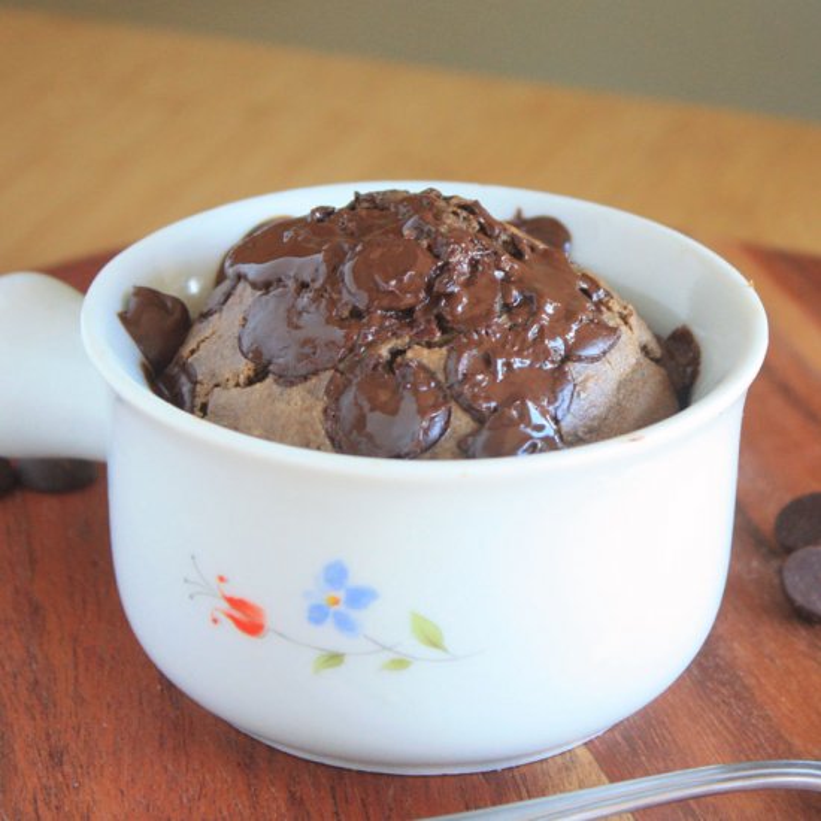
(1) Tell which of the mug rim and the chocolate chip on table at x=55, y=473 is physically bigger.
Solution: mug rim
(2) For a two-finger grasp, how wide is the chocolate chip at x=155, y=324, in cm?
Solution: 1.4
(3) For this image, determine the depth of the chocolate chip on table at x=55, y=473. Report lengths in cm.
Solution: 35.1
(4) the depth at the mug rim, in cm?
Solution: 25.5
